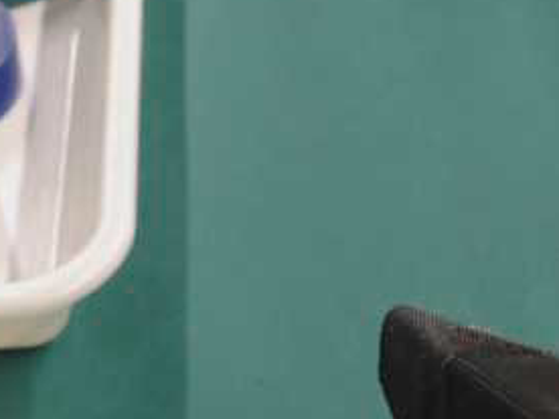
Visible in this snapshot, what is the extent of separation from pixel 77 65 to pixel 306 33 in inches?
3.19

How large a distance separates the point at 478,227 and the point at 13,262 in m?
0.137

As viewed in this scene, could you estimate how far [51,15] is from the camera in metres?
0.475

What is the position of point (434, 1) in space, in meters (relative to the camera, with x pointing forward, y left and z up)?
(0.475, -0.054, 0.074)

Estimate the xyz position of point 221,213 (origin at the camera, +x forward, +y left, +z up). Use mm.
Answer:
(392, 17, -1)

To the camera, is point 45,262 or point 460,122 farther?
point 460,122

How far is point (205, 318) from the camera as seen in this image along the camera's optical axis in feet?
1.177

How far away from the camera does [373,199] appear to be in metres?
0.395

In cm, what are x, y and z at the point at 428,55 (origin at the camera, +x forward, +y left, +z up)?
(45.0, -5.0, 5.2)

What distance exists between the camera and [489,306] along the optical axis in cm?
36.1

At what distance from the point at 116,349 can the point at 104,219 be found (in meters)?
0.040

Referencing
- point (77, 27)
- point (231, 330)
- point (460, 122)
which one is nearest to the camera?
point (231, 330)

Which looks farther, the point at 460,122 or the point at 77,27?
the point at 77,27

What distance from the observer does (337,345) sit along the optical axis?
1.151ft

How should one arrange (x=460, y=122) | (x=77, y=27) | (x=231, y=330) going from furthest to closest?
(x=77, y=27)
(x=460, y=122)
(x=231, y=330)

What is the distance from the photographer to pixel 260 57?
45.2cm

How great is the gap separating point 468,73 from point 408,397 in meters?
0.297

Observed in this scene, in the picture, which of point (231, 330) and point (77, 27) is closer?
point (231, 330)

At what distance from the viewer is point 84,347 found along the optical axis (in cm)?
35.1

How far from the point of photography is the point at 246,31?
1.522 feet

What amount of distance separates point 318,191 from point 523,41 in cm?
10.3

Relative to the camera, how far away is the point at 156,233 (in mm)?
385

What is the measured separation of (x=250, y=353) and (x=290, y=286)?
27 mm
